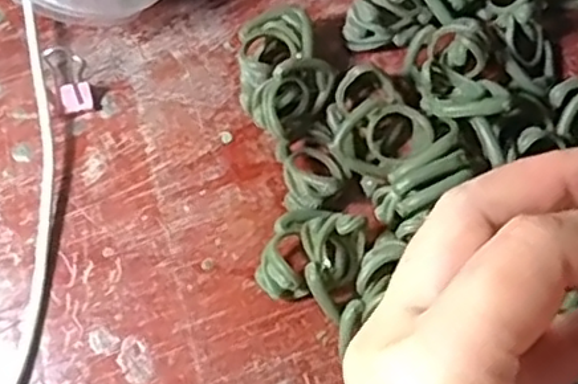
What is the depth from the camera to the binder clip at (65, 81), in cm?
31.1
